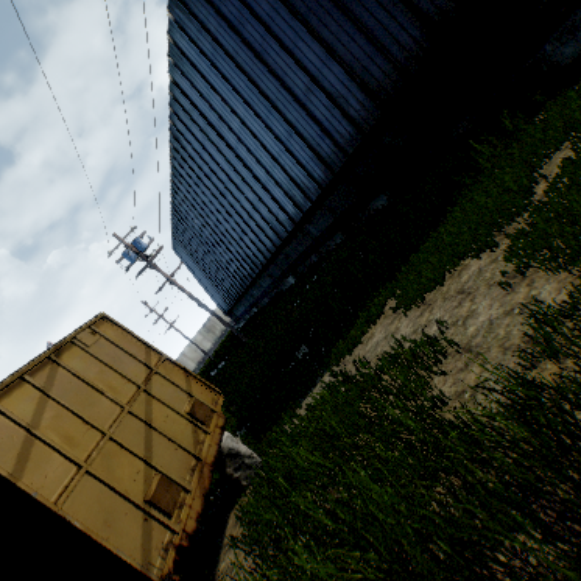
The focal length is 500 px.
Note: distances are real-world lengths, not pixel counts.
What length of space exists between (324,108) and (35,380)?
11.9 m

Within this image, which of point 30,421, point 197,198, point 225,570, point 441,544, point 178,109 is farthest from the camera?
point 197,198

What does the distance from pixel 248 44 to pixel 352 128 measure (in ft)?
16.1

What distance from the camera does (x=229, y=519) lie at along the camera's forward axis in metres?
8.90

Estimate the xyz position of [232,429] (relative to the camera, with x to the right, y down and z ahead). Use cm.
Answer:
(-162, 360, 1337)

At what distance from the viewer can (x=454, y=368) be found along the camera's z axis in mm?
5595

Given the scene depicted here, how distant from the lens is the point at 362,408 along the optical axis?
7.07 metres

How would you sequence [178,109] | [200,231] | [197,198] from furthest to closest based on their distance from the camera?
[200,231] > [197,198] > [178,109]

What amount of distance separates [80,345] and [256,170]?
1546 cm

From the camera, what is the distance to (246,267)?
34969 millimetres

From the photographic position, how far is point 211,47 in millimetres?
18187

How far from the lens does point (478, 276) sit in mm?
6700

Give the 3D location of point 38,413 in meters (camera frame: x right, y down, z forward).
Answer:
(-3.59, 1.73, 6.78)

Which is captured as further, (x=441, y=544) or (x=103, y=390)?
(x=103, y=390)

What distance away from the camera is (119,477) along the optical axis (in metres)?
6.82

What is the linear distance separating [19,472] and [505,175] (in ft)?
25.2

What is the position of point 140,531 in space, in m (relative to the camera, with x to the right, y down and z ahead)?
(-1.91, 2.99, 6.30)

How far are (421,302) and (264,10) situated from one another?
11.1m

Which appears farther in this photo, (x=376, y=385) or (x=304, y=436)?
(x=304, y=436)

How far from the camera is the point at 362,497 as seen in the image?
13.6ft

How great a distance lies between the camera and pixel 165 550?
6.33m

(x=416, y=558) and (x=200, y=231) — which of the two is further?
(x=200, y=231)

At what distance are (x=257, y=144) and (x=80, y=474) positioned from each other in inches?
661
